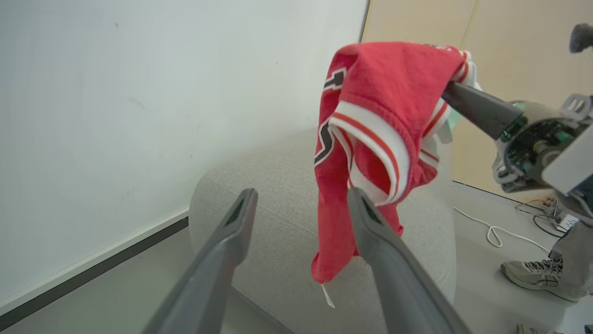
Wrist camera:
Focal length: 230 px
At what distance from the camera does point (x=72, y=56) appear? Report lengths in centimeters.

39.2 cm

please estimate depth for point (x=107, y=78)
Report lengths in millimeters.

452 mm

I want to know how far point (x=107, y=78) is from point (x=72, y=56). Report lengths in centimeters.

6.7 cm

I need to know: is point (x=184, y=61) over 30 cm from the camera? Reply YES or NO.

YES

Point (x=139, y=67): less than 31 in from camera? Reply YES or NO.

YES

